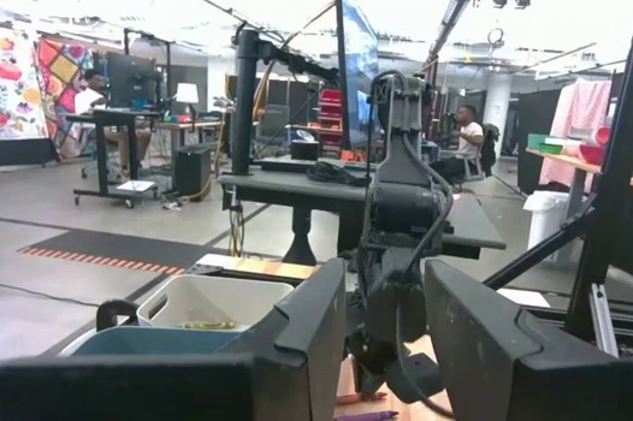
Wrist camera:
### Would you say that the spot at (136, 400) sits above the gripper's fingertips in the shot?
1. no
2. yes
1

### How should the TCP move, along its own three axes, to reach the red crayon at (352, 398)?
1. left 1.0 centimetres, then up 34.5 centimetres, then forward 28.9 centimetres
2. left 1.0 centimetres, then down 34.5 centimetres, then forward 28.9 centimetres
2

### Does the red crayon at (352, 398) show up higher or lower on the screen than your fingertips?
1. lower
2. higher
1

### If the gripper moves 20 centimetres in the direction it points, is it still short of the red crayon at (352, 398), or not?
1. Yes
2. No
1

